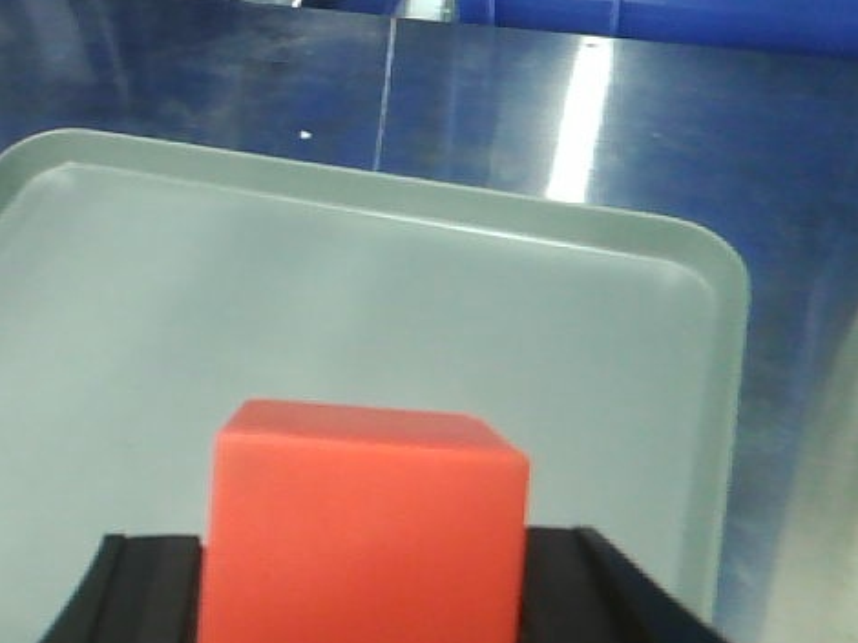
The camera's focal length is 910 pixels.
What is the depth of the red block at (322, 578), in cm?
9.4
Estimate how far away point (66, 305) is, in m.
0.378
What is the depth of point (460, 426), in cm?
10.9
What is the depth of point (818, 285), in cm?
34.9
